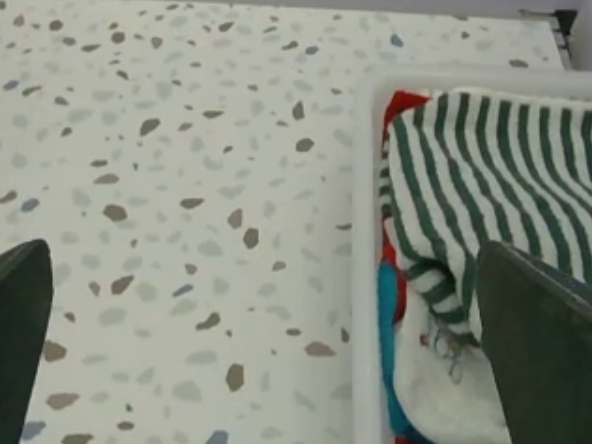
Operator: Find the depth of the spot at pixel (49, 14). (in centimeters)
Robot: 75.9
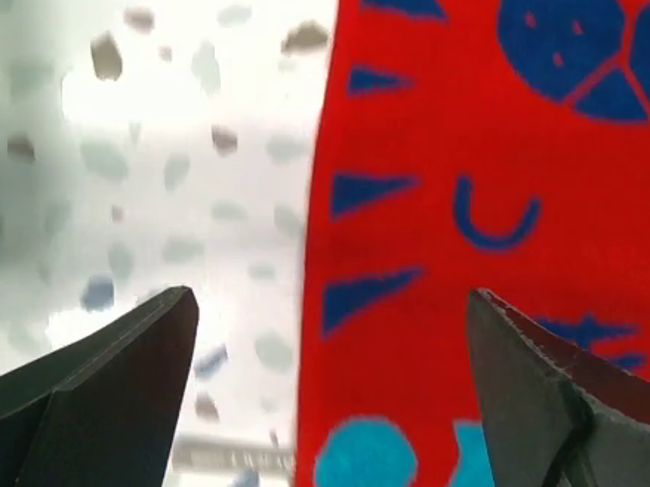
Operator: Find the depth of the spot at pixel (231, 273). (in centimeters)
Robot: 24.3
